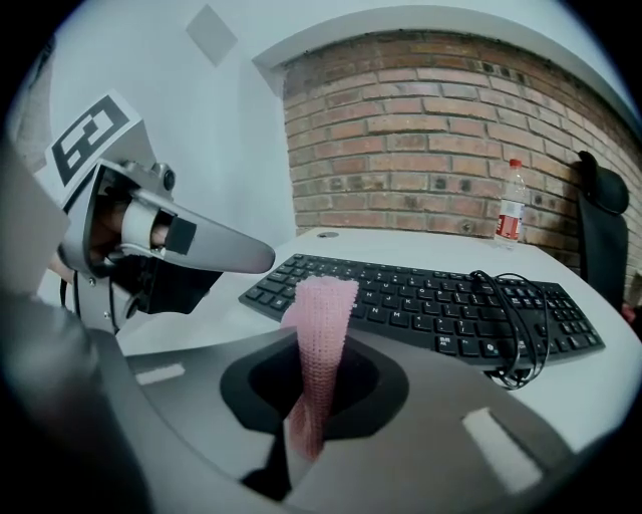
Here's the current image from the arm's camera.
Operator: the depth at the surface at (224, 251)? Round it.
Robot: ~9 cm
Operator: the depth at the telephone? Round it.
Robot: This photo doesn't show any telephone.
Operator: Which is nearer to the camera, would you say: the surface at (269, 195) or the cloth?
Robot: the cloth
